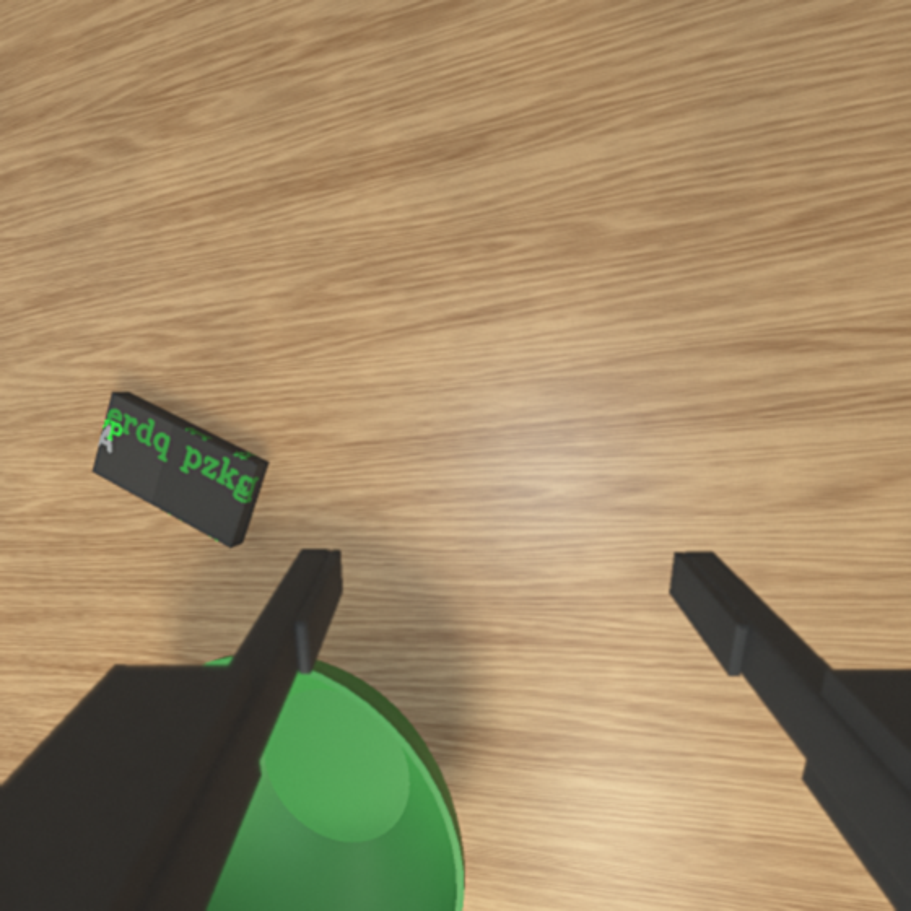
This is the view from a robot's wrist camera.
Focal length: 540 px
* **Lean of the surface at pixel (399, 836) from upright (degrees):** 52 deg
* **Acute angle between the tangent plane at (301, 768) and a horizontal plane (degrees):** 0 deg
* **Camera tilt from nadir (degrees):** 17 deg
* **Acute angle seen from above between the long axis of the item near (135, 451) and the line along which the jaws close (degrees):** 22 deg
